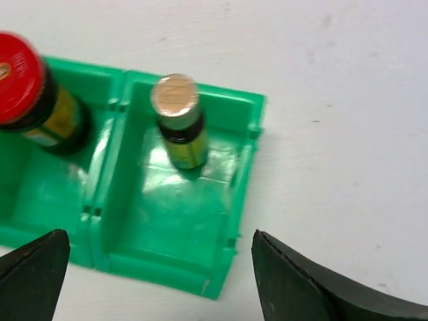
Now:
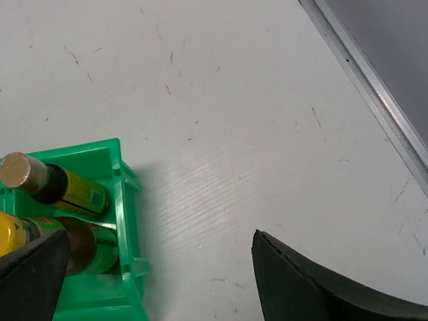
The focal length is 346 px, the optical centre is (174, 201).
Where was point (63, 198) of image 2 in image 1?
[192, 142]
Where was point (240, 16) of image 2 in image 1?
[423, 1]
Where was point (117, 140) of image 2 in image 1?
[262, 97]
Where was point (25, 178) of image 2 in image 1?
[185, 110]
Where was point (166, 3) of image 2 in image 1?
out of view
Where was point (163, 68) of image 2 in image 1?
[313, 30]
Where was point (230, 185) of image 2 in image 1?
[343, 186]
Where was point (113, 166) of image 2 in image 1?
[249, 125]
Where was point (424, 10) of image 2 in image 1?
out of view
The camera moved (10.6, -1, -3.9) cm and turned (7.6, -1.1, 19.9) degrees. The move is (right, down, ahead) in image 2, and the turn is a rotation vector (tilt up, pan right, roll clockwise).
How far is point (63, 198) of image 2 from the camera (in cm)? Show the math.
Same point in image 1: (192, 142)
Lens distortion: small
Corrected for the turn = (192, 142) rotated by (-7.6, 1.1, -19.9) degrees = (185, 184)
Shift in x = 185 − 63 = 122 px
Pixels from centre = 185 − 174 = 11 px
Depth = (focal length × move right − pixels from centre × move ahead) ÷ shift = (346 × 10.6 − 11 × (-3.9)) ÷ 122 = (3667.6 − (-42.9)) ÷ 122 = 3710.5 ÷ 122 = 30.4 cm
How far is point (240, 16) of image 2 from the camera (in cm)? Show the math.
Same point in image 1: (423, 1)
Lens distortion: small
Corrected for the turn = (423, 1) rotated by (-7.6, 1.1, -19.9) degrees = (343, -11)
Shift in x = 343 − 240 = 103 px
Pixels from centre = 343 − 174 = 169 px
Depth = (focal length × move right − pixels from centre × move ahead) ÷ shift = (346 × 10.6 − 169 × (-3.9)) ÷ 103 = (3667.6 − (-659.1)) ÷ 103 = 4326.7 ÷ 103 = 42.0 cm
